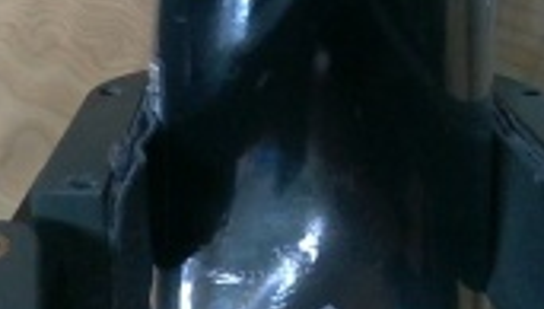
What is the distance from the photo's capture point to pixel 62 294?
75mm

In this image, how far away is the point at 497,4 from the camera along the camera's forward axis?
119 mm

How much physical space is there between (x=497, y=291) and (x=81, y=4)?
111 mm

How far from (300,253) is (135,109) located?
0.093 ft

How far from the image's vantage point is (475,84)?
0.269ft

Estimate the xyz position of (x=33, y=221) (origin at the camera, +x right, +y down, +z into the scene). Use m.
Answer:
(-0.025, 0.007, 0.073)

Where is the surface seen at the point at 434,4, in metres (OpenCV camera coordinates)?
(0.018, -0.016, 0.075)

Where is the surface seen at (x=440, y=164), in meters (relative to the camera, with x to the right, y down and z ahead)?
(0.019, 0.001, 0.080)

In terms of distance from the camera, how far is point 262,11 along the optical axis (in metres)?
0.07

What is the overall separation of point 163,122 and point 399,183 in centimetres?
2.9

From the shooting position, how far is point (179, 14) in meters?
0.08

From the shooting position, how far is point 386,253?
0.262 ft

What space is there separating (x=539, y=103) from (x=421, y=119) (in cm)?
4.4

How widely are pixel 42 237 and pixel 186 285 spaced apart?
0.02 meters

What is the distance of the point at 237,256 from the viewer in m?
0.08

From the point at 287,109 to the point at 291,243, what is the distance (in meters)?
0.01

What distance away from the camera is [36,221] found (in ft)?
0.24

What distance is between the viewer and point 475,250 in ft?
0.28
